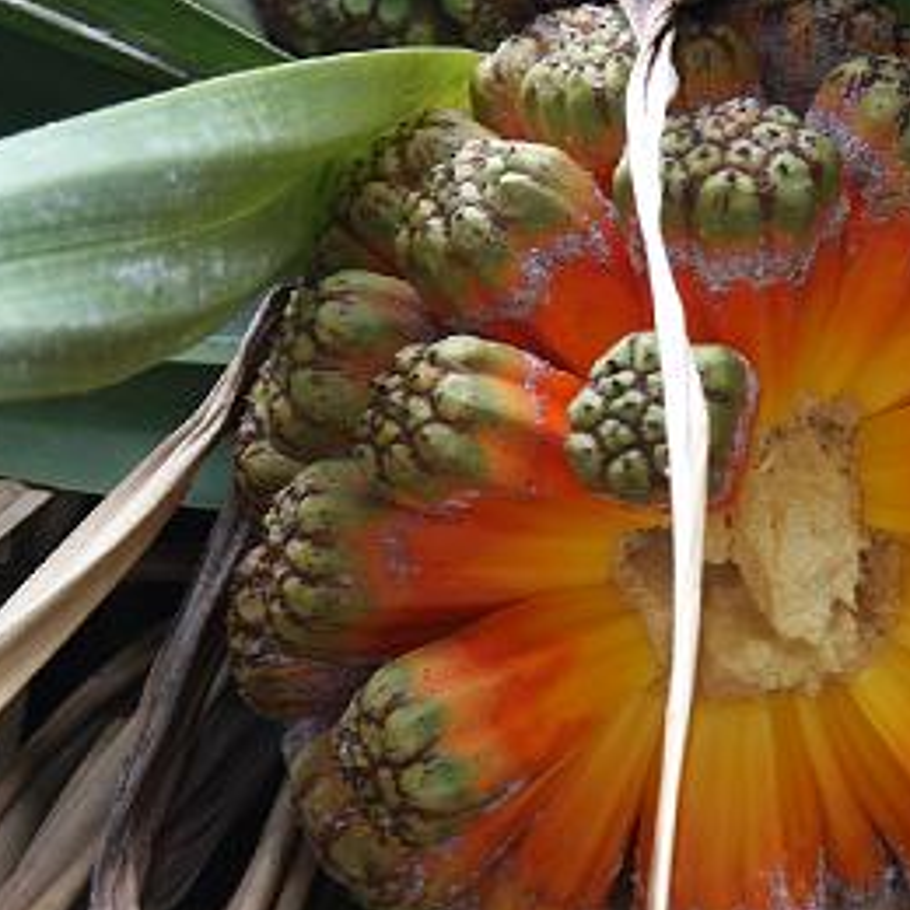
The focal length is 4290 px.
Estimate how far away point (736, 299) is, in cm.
75.8
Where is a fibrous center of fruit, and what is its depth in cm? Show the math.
Position in the image: (782, 565)
Endpoints: (715, 694), (852, 414)
Size in the image = sqrt((852 - 715)**2 + (694 - 414)**2) = 312 px
Actual size ~ 5.7 cm
Distance from the camera = focal length * actual size / size in the image = 4290 * 5.7 / 312 = 78.4 cm
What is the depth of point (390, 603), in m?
0.777
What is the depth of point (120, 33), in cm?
86.8
